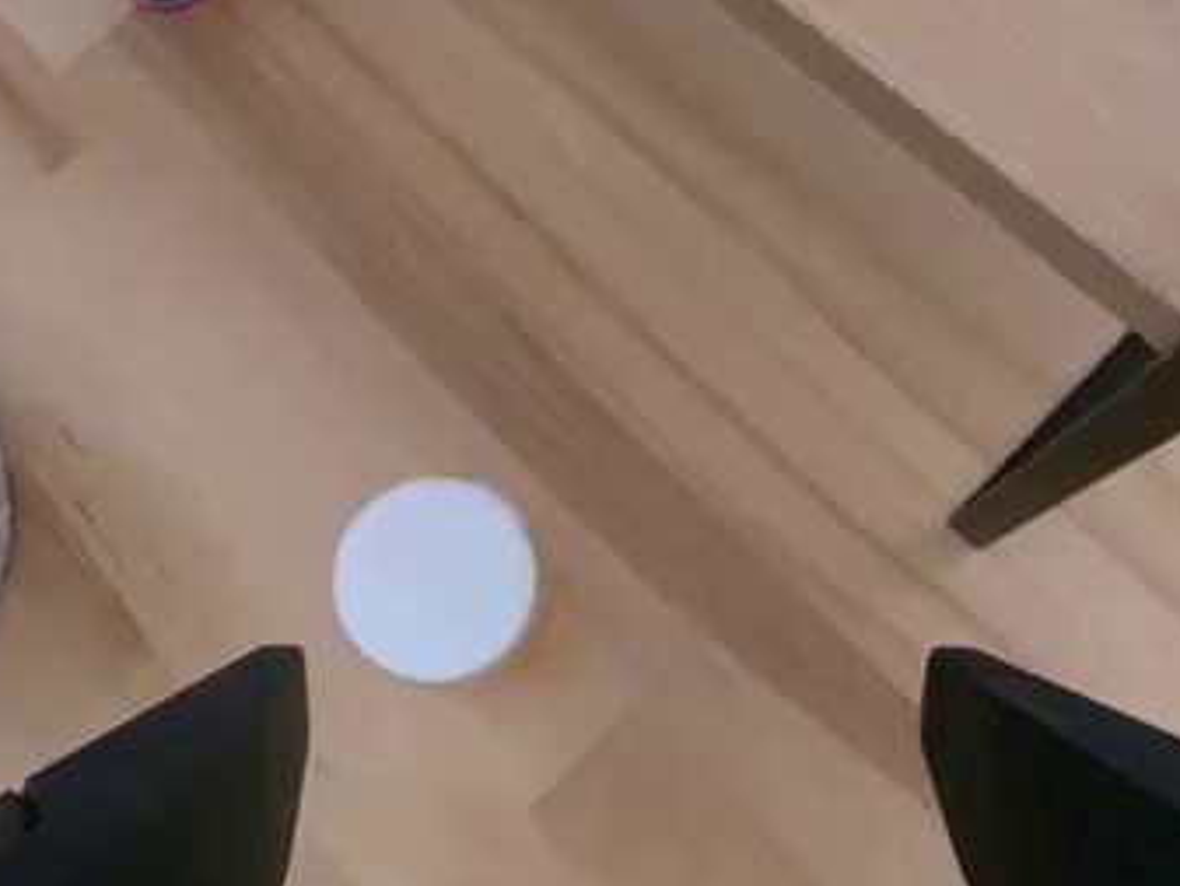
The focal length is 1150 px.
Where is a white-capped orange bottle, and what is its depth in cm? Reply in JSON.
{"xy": [435, 579], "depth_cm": 24.8}
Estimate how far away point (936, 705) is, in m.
0.108
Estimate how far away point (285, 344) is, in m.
0.337
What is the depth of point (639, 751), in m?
0.301
